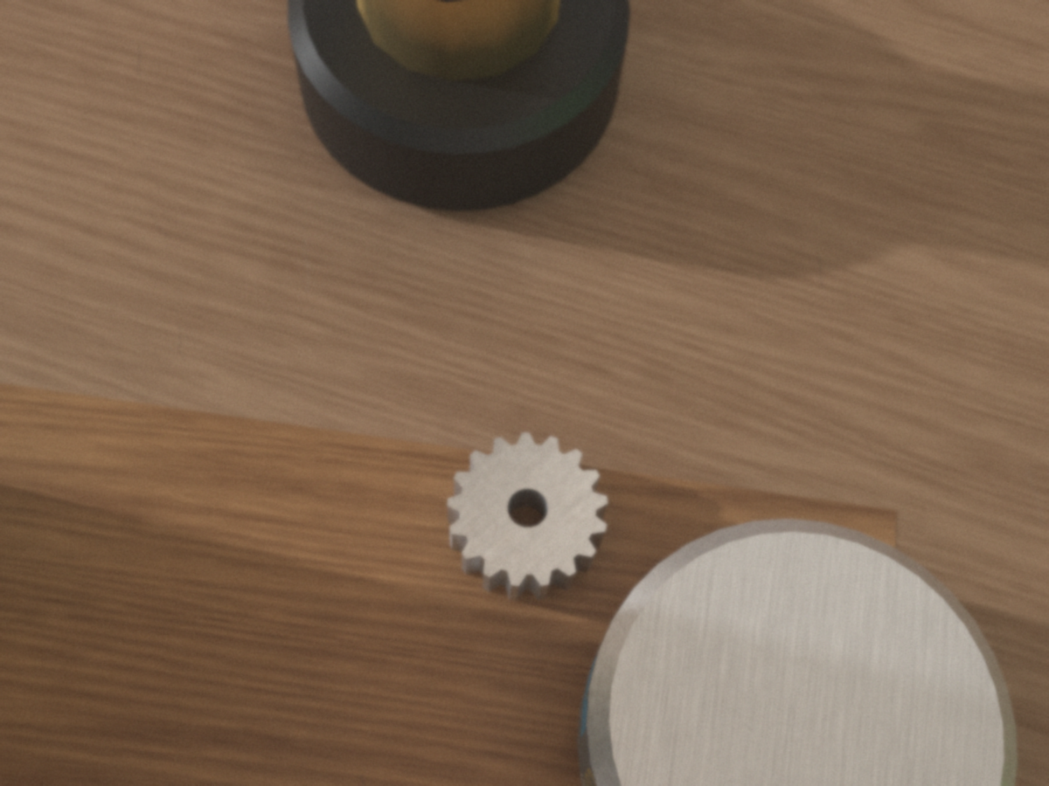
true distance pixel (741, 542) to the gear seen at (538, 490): 49 mm.
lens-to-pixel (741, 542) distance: 294 mm.
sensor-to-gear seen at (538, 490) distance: 319 mm.
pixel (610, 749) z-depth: 278 mm.
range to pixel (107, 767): 307 mm.
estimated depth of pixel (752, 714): 281 mm.
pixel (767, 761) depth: 278 mm.
